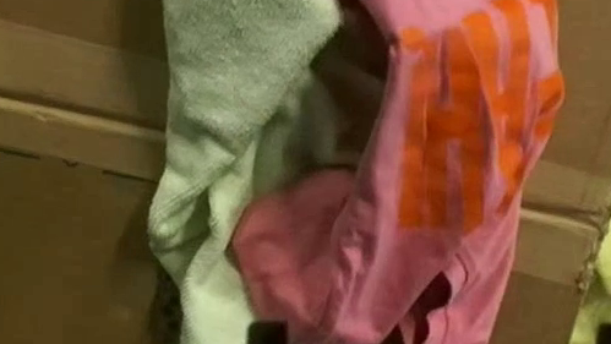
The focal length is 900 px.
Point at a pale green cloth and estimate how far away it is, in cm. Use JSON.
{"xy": [254, 15], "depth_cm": 42.5}
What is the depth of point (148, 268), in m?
0.526
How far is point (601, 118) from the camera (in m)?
0.503
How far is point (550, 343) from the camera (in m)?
0.544
